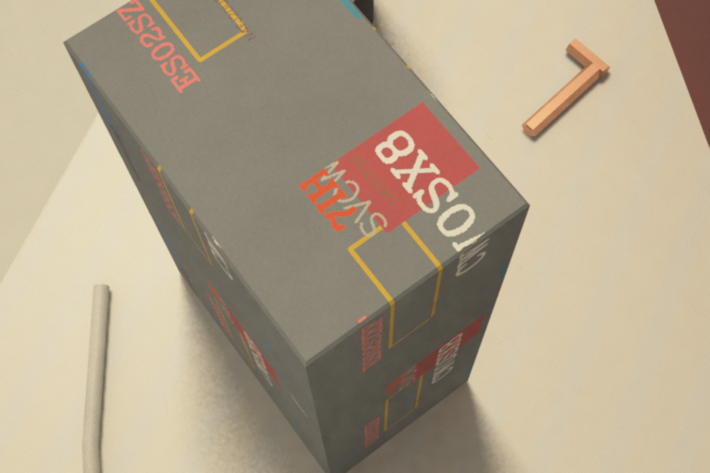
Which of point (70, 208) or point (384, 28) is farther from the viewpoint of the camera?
point (384, 28)

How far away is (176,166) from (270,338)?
0.156 ft

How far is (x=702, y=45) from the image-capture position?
1.401ft

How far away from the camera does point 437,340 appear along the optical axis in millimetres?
305

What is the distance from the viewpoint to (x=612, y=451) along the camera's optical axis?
1.305 feet

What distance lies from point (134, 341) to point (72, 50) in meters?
0.18

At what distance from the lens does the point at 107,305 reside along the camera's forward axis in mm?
417

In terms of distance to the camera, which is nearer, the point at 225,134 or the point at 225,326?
the point at 225,134

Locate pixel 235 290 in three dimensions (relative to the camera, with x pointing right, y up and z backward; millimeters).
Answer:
(-30, -13, -267)

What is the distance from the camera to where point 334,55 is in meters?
0.26

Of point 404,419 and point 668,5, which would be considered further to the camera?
point 668,5

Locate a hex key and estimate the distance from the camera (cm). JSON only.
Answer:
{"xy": [569, 89], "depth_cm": 44.5}

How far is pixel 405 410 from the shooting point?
36.9 cm

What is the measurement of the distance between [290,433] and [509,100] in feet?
0.54

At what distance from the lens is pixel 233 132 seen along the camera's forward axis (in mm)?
254

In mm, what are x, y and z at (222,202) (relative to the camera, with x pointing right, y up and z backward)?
(-30, 8, -248)

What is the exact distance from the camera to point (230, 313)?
0.33 m
